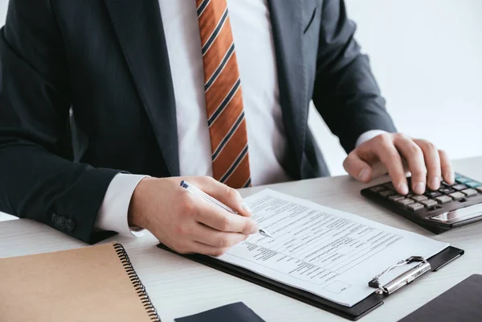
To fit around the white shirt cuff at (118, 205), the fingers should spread 0.079 meters.
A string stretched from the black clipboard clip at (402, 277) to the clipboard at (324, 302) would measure 0.102 meters.
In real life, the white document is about 0.293 meters long.
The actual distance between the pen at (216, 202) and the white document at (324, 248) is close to 0.150 meters.
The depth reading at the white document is 1.094 meters.
